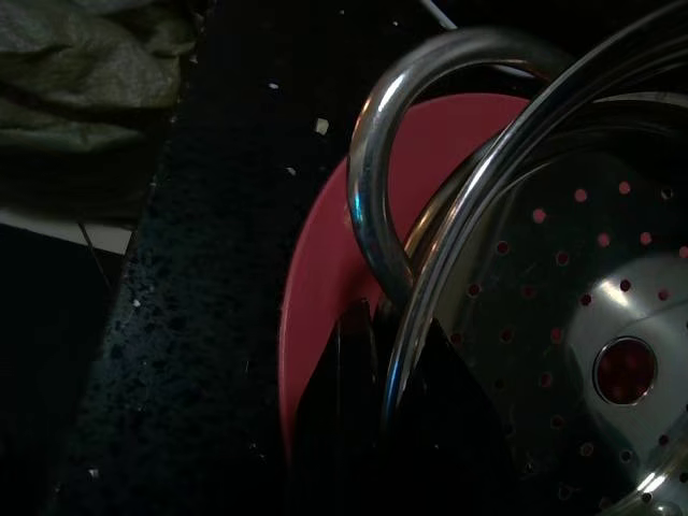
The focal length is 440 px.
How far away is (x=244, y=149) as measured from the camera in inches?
5.77

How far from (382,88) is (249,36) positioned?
11.0 centimetres

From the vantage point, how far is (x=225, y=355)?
5.07 inches

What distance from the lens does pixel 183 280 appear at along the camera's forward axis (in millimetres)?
129

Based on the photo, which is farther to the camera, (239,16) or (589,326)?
(239,16)

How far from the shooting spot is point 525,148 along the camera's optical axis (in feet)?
0.23

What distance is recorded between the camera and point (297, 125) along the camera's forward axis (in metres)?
0.16

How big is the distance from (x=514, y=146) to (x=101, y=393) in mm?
120

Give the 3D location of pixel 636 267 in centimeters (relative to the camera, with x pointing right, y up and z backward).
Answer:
(8.9, -0.6, -13.5)

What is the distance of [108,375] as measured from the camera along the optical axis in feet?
0.39

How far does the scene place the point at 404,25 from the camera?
18.8 centimetres

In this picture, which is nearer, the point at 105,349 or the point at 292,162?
the point at 105,349

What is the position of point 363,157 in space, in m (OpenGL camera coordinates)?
(0.003, 0.015, -0.074)

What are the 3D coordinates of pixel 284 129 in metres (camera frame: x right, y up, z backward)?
(-0.022, 0.042, -0.154)

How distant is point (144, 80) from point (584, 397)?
0.64 metres

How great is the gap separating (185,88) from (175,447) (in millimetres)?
111

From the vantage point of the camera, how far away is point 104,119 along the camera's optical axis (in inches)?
23.72

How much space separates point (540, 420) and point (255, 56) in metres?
0.15

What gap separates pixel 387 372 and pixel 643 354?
10.6 centimetres

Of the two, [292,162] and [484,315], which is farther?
[292,162]

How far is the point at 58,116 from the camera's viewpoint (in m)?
0.58
